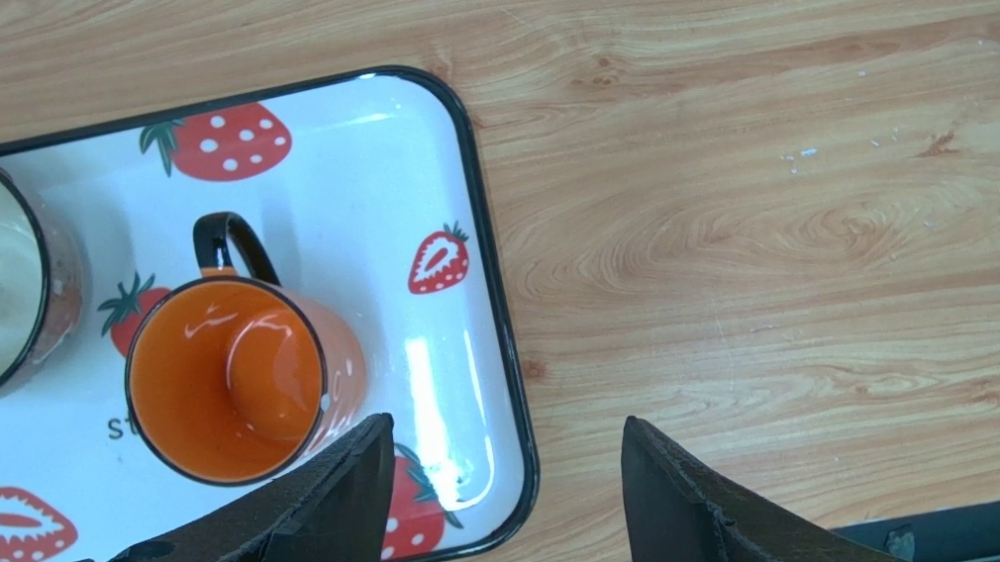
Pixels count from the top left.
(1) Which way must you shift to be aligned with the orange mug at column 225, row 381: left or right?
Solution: left
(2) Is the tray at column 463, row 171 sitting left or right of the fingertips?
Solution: left
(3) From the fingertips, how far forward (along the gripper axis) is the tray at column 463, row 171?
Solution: approximately 22.0 centimeters
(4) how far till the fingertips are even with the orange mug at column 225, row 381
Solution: approximately 12.8 centimeters
